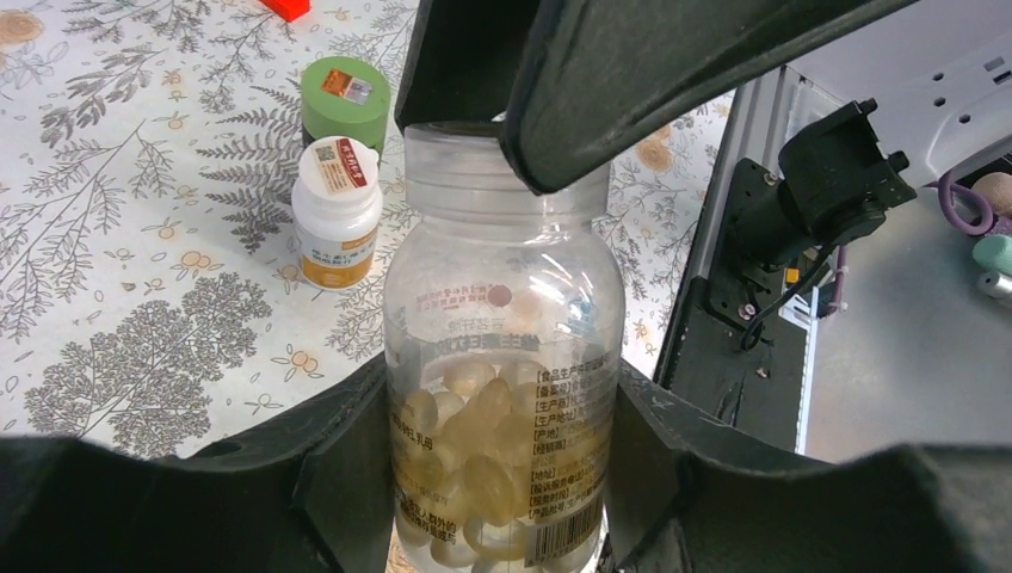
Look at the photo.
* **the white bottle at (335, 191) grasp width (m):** 0.05
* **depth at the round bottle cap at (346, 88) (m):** 0.29
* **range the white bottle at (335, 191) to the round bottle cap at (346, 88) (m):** 0.07
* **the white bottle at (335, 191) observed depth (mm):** 259
